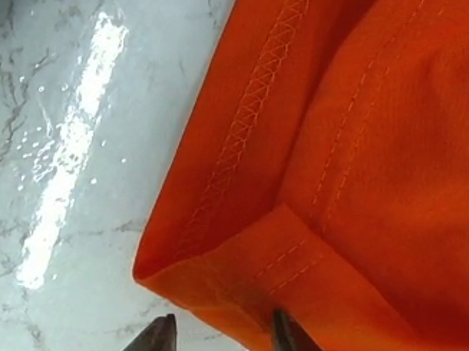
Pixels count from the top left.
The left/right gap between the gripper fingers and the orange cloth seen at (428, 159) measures 5.7 cm to the right.
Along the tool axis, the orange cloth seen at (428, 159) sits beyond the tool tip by 3.9 cm.
